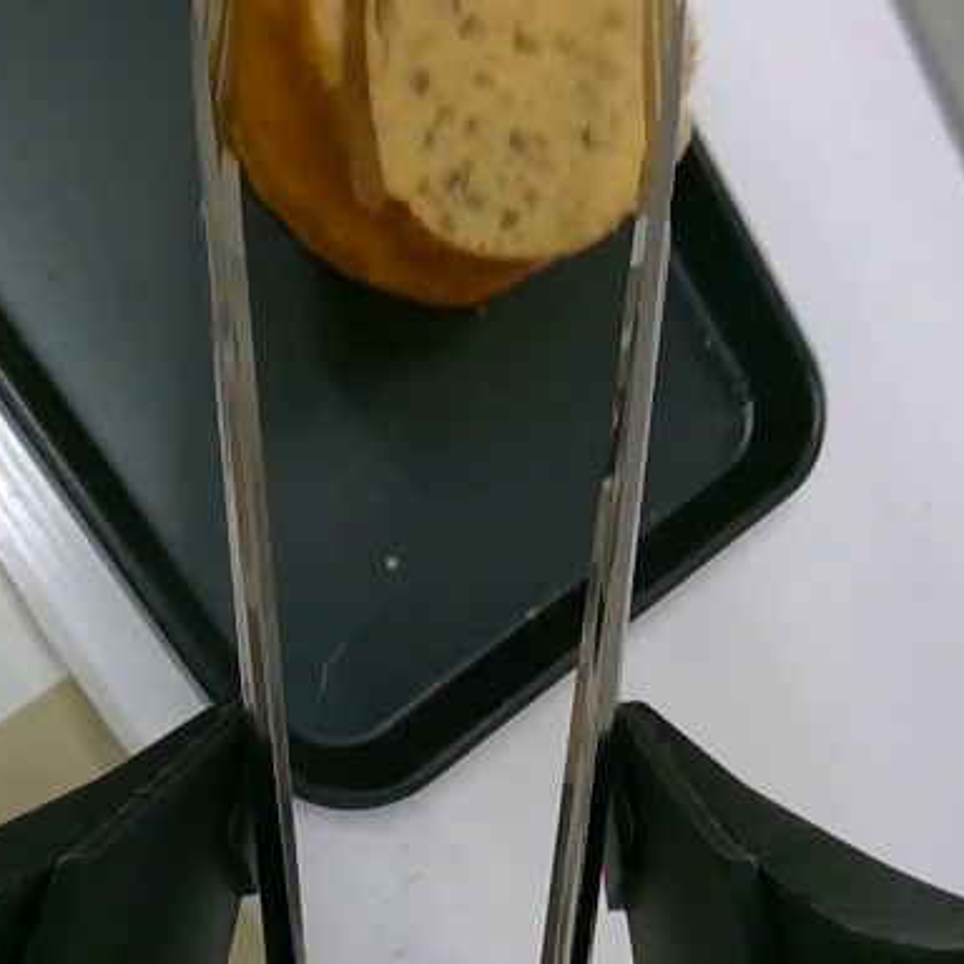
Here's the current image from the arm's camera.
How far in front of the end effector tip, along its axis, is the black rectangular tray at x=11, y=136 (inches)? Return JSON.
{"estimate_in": 7.5}
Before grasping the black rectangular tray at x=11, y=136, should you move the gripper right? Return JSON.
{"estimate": false}
